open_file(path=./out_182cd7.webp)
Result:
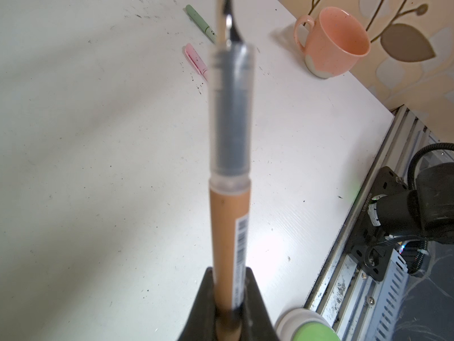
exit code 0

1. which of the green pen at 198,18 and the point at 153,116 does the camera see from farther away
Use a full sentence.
Between the green pen at 198,18 and the point at 153,116, the more distant from the lens is the green pen at 198,18.
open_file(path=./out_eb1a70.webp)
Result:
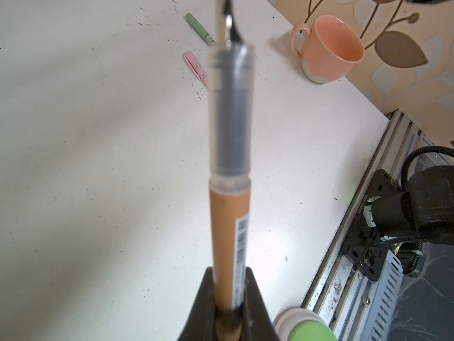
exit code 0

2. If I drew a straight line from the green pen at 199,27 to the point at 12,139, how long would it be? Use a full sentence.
The point at 12,139 lies at a distance from the green pen at 199,27 of about 33.3 cm.
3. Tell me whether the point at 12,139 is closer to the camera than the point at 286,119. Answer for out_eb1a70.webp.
Yes
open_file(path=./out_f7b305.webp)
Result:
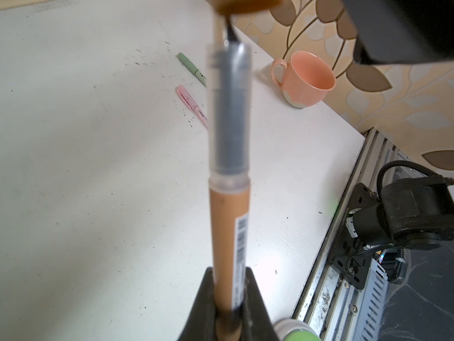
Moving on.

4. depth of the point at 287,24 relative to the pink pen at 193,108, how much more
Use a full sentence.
Taking the pink pen at 193,108 as the reference, the point at 287,24 is farther away by 14.6 cm.
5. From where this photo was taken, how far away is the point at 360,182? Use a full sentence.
From where the picture was taken, the point at 360,182 is about 41.4 cm away.
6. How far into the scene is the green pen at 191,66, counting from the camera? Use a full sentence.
Relative to the camera, the green pen at 191,66 sits at a depth of 41.6 cm.
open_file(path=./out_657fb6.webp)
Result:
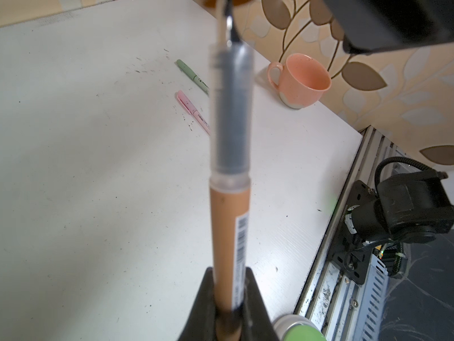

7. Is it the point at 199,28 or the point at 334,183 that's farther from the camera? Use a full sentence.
From the camera's viewpoint, the farther of the point at 199,28 and the point at 334,183 is the point at 199,28.
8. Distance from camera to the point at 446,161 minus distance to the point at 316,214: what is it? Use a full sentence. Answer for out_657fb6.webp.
Depth-wise, the point at 446,161 exceeds the point at 316,214 by 12.0 cm.
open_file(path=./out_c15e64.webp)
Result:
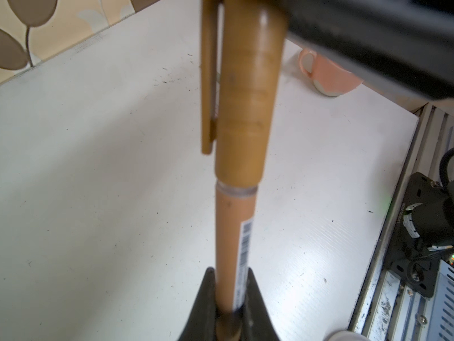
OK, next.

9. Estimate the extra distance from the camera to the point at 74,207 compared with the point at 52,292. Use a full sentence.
The point at 74,207 sits deeper in the scene than the point at 52,292, by 4.3 cm.
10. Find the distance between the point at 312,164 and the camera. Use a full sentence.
Relative to the camera, the point at 312,164 sits at a depth of 35.5 cm.
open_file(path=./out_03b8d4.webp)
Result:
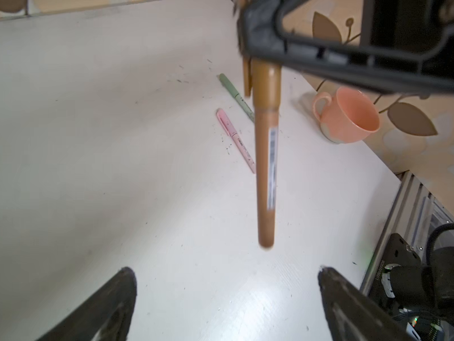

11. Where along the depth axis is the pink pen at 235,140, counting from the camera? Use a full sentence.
In this image, the depth of the pink pen at 235,140 is roughly 36.0 cm.
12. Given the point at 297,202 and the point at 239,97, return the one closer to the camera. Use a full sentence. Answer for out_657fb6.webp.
Between the point at 297,202 and the point at 239,97, the one that comes first in depth is the point at 239,97.
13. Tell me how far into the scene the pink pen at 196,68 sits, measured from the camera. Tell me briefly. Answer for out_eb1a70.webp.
The depth of the pink pen at 196,68 is 34.3 cm.
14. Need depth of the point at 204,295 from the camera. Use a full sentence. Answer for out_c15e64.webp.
The point at 204,295 lies at roughly 7.3 cm from the camera.
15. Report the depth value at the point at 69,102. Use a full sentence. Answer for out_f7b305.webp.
In camera coordinates, the point at 69,102 has a depth of 31.6 cm.
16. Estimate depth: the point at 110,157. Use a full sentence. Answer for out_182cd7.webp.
The range from the camera to the point at 110,157 is 25.0 cm.
